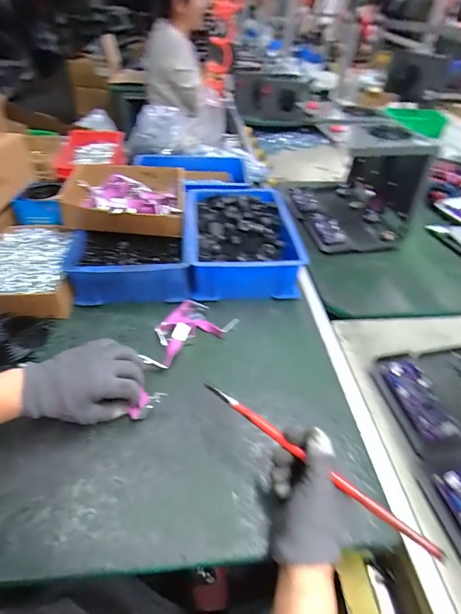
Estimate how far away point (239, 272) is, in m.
0.65
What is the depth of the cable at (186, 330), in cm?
53.5
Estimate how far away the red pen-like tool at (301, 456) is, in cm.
33.6
